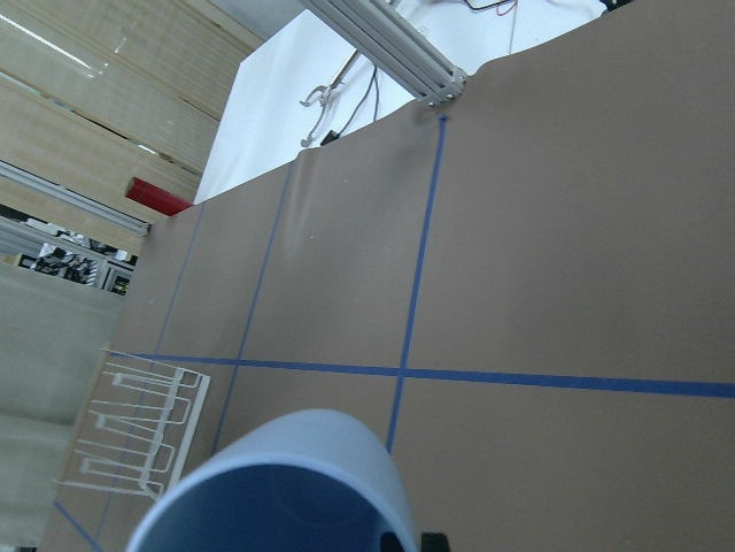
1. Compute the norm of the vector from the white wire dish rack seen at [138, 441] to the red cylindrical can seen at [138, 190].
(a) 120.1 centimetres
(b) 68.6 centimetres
(b) 68.6 centimetres
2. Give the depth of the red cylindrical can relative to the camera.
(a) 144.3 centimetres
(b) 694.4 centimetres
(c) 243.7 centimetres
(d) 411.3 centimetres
(a) 144.3 centimetres
